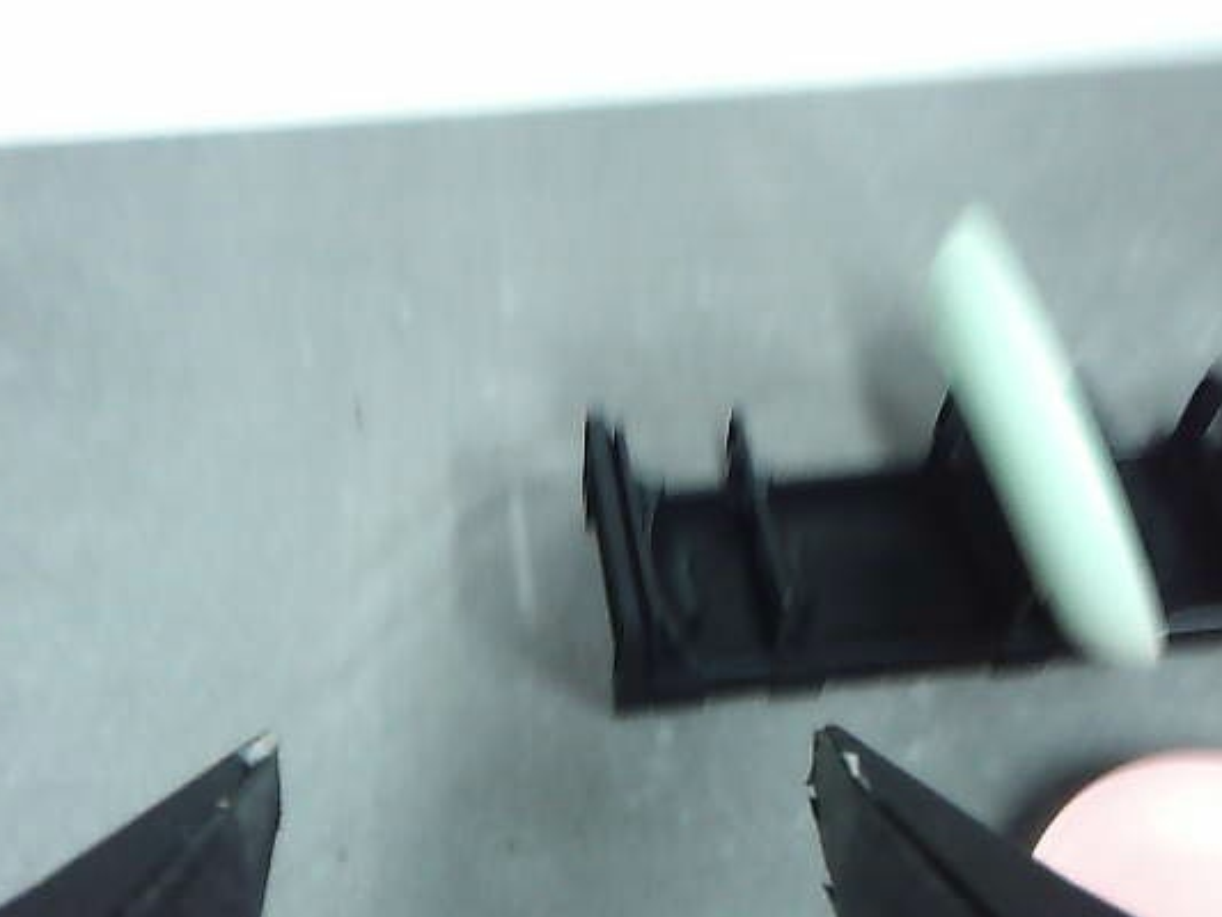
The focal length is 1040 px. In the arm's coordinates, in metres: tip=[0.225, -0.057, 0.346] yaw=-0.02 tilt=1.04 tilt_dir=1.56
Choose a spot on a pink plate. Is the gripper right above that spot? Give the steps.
Pink plate: at (1163, 844)
Where the gripper would land: below the image
Error right in the image ≈ 0.250 m
Error up in the image ≈ 0.115 m
Image right, in the arm's axes = (cos(yaw), sin(yaw)) = (cos(-0.02), sin(-0.02)) = (1.000, -0.020)
Image up, in the arm's axes = (-sin(yaw), cos(yaw)) = (0.020, 1.000)
Move = error right × image right + error up × image up = 0.250 × (1.000, -0.020) + 0.115 × (0.020, 1.000) = (0.252, 0.110) m
Target = tip + move = (0.225, -0.057) + (0.252, 0.110) = (0.477, 0.053) m
Distance to move = √(0.252² + 0.110²) = 0.275 m
Lined up (within 0.02 m)? 0.275 ≥ 0.02, so no
